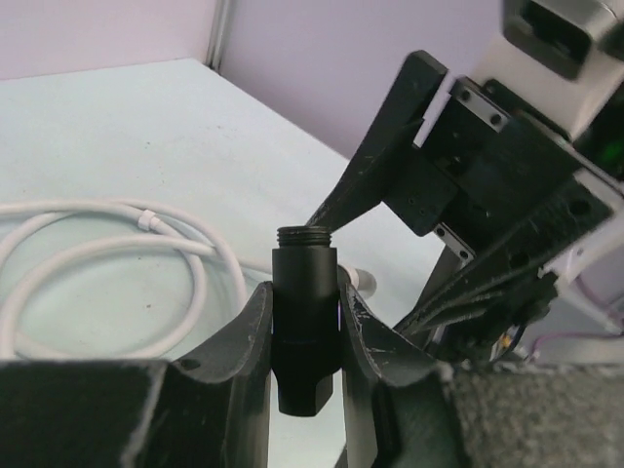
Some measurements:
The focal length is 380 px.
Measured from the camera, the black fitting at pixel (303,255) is 12.9 centimetres away.
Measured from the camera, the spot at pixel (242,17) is 86.9 centimetres away.
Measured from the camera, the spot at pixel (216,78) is 87.0 centimetres away.
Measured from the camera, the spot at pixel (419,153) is 23.4 centimetres away.
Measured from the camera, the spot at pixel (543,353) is 59.1 centimetres away.
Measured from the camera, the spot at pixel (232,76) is 95.5 centimetres away.
